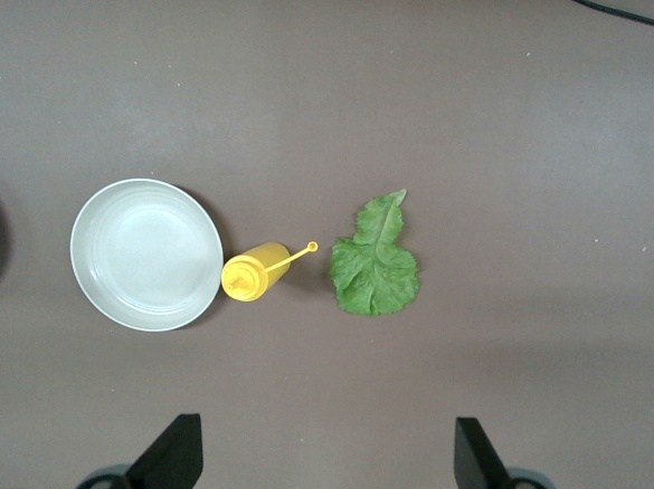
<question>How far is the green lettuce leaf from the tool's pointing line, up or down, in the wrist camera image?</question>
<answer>10 millimetres up.</answer>
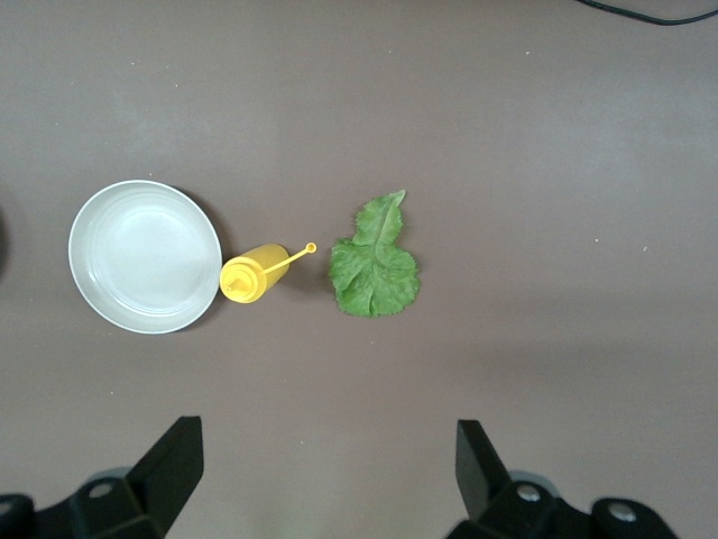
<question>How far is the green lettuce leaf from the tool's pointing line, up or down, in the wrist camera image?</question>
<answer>10 millimetres up.</answer>
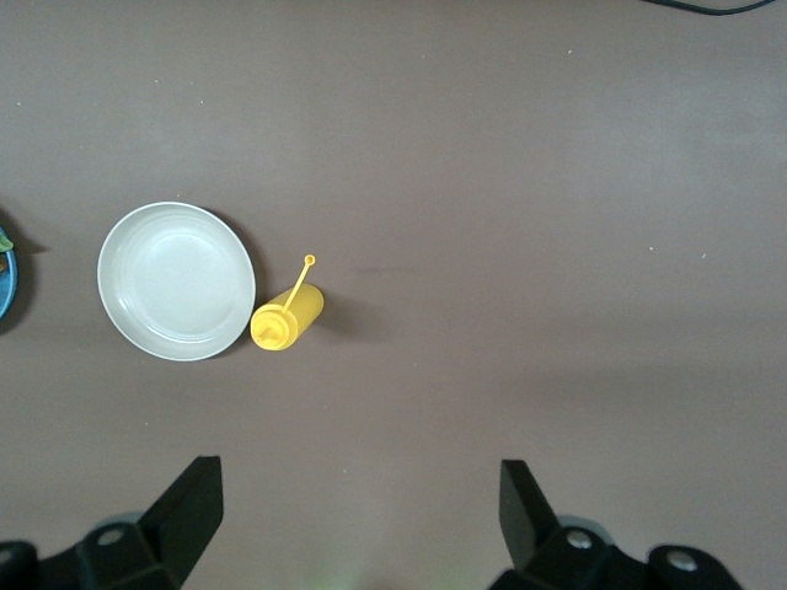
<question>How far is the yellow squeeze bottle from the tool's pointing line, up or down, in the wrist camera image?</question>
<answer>2 millimetres up.</answer>
